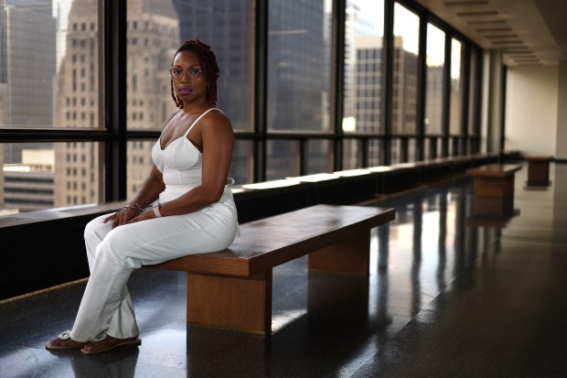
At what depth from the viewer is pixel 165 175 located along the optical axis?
3.44m

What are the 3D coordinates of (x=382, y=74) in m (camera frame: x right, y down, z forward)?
(1.73, -1.99, 13.31)

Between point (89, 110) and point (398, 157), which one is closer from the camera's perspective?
point (89, 110)

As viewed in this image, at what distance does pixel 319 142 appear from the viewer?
10375 millimetres

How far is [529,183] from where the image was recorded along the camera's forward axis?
1510 centimetres

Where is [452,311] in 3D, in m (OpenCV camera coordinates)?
(0.90, 0.65, 4.06)

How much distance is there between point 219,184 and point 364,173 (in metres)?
7.53

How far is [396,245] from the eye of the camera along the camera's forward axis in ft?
20.9

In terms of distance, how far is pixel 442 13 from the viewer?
1540 cm

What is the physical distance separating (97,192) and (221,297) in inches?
101

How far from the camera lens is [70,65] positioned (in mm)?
5566

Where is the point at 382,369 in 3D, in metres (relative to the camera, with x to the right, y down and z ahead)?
(0.40, 0.72, 3.07)

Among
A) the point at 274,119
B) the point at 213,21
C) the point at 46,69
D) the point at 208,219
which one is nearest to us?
the point at 208,219

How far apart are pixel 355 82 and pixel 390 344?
350 inches

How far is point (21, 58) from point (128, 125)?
1.24 meters

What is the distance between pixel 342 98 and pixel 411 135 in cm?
443

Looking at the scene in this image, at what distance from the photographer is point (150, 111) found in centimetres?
646

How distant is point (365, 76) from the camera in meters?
12.4

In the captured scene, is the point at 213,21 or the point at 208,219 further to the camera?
the point at 213,21

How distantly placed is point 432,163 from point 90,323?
40.3 ft

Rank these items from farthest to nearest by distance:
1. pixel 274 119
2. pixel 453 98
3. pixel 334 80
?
pixel 453 98, pixel 334 80, pixel 274 119

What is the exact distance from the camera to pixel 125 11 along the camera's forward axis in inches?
232

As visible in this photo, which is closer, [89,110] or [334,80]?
[89,110]
